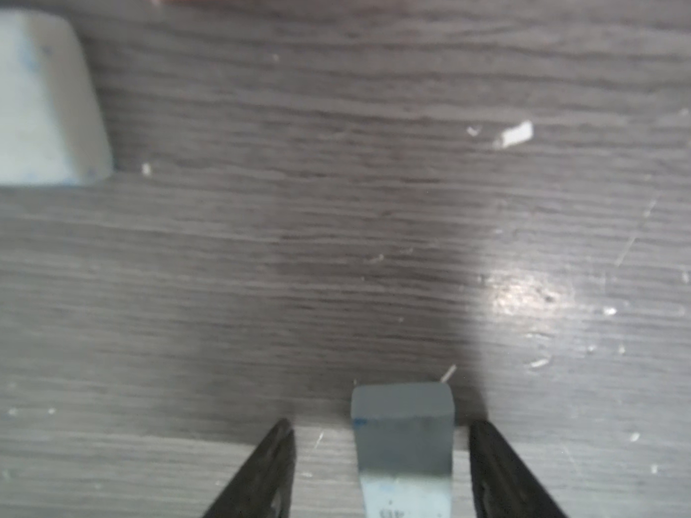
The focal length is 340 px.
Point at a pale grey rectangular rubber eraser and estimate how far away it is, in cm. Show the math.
Position in the image: (402, 416)
Opposite edges: (358, 460), (451, 456)
Size in the image = sqrt((451 - 358)^2 + (460 - 456)^2) = 93 px
Physical size ≈ 2.3 cm
Distance from the camera = focal length * physical size / size in the image = 340 * 2.3 / 93 = 8.4 cm
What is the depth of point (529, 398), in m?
0.09
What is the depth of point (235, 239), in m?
0.07
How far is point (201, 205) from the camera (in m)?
0.07
